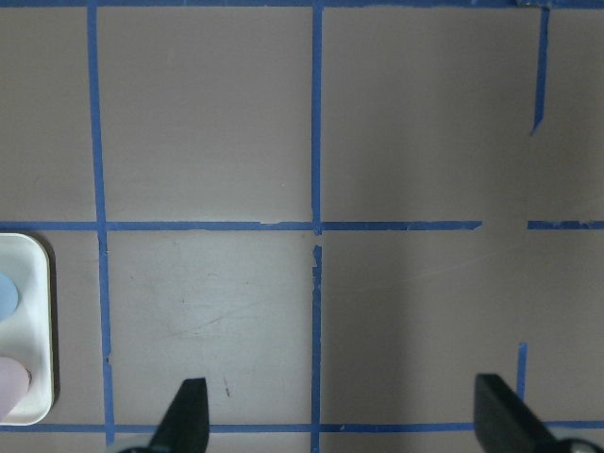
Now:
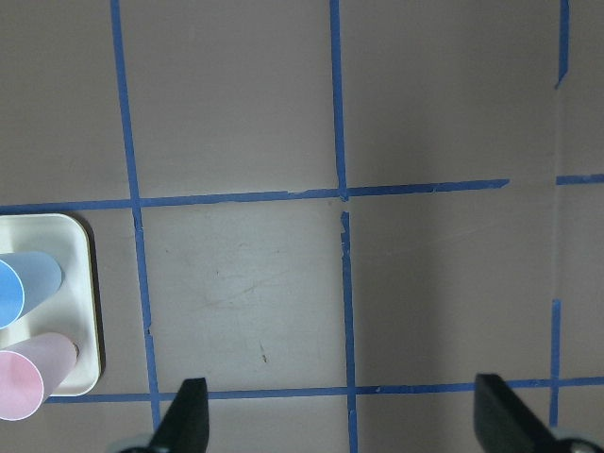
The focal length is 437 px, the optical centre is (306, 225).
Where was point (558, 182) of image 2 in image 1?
[529, 227]
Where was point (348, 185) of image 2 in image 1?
[322, 219]
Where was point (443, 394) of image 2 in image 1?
[408, 434]
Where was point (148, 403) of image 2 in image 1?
[103, 434]
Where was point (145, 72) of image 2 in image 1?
[120, 92]
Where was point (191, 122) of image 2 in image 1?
[164, 146]
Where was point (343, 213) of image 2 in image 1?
[316, 247]
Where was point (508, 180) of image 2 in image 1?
[480, 222]
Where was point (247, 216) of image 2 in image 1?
[217, 245]
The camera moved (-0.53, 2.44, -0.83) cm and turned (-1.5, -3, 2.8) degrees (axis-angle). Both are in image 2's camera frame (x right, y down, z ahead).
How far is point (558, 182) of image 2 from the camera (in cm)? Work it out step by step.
In image 1: (529, 227)
Lens distortion: small
Corrected for the turn = (529, 227) rotated by (1.5, 3, -2.8) degrees = (558, 204)
Parallax in y = 204 − 182 = 22 px
Pixels from centre = 204 − 225 = -21 px
Depth = (focal length × move down − pixels from centre × move ahead) / parallax = (437 × 2.44 − (-21) × (-0.83)) / 22 = (1066.28 − 17.43) / 22 = 1048.85 / 22 = 47.7 cm
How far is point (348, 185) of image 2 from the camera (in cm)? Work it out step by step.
In image 1: (322, 219)
Lens distortion: small
Corrected for the turn = (322, 219) rotated by (1.5, 3, -2.8) degrees = (344, 206)
Parallax in y = 206 − 185 = 21 px
Pixels from centre = 206 − 225 = -19 px
Depth = (focal length × move down − pixels from centre × move ahead) / parallax = (437 × 2.44 − (-19) × (-0.83)) / 21 = (1066.28 − 15.77) / 21 = 1050.51 / 21 = 50.0 cm
